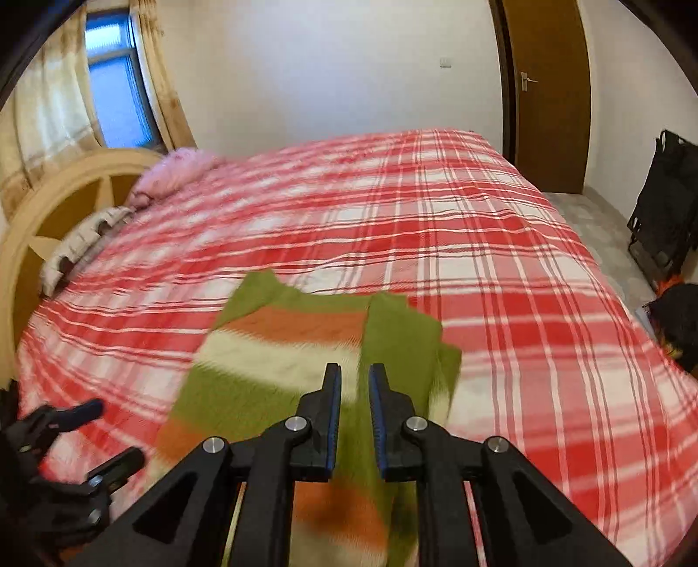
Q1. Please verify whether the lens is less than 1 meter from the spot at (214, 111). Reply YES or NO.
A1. NO

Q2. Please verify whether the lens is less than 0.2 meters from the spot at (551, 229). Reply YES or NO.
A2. NO

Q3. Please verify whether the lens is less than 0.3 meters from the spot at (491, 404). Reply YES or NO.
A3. YES

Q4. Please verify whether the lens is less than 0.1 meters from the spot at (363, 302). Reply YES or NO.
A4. NO

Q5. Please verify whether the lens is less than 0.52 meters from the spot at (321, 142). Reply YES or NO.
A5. NO

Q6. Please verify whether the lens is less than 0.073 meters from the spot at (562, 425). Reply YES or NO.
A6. NO

